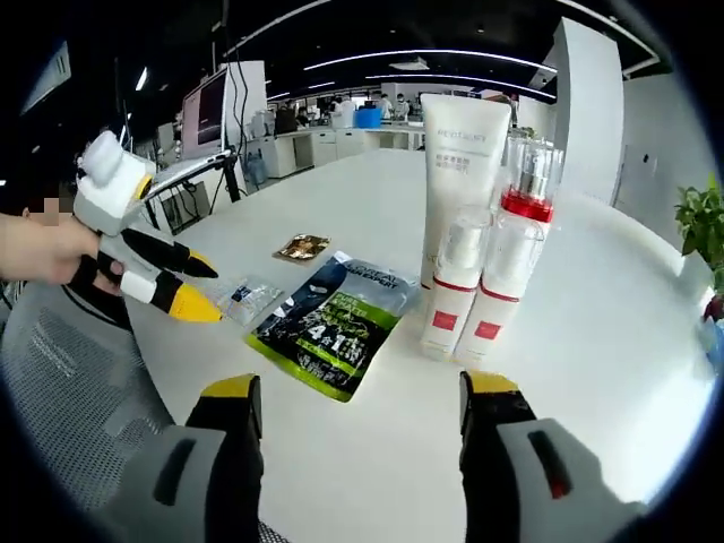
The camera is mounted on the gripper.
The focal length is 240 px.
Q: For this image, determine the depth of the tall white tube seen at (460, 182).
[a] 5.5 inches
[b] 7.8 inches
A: a
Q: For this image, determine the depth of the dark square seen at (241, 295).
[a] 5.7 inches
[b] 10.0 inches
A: b
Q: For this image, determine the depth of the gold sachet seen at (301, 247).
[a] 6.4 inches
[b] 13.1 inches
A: b
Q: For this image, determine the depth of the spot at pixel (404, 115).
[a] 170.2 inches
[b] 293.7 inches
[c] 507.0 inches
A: a
